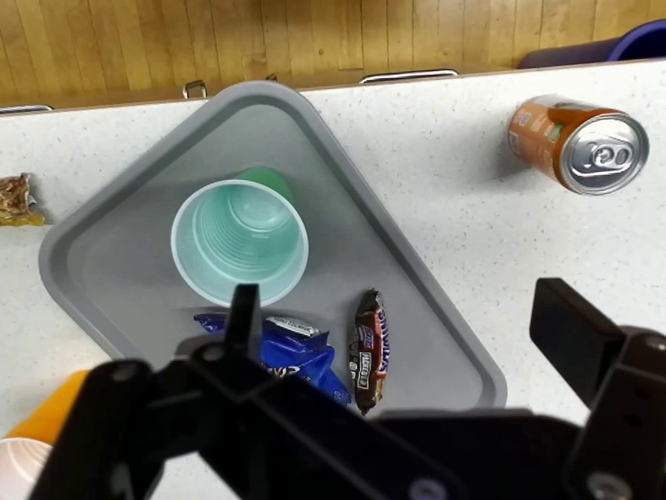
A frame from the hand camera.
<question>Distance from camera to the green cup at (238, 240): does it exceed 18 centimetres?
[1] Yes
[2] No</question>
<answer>[1]</answer>
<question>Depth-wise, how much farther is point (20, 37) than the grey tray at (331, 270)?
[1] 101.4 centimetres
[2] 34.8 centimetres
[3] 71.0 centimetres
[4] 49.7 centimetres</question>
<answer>[3]</answer>
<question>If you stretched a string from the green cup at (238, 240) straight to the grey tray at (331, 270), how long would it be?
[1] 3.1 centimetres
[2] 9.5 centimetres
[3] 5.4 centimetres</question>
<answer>[2]</answer>
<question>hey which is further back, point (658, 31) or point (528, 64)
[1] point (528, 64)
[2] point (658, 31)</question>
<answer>[1]</answer>
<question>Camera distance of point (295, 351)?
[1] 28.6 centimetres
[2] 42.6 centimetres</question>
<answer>[2]</answer>
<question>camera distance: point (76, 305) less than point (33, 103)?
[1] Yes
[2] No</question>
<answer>[1]</answer>
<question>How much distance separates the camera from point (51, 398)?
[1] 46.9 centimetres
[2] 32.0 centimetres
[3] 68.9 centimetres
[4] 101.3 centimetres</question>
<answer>[1]</answer>
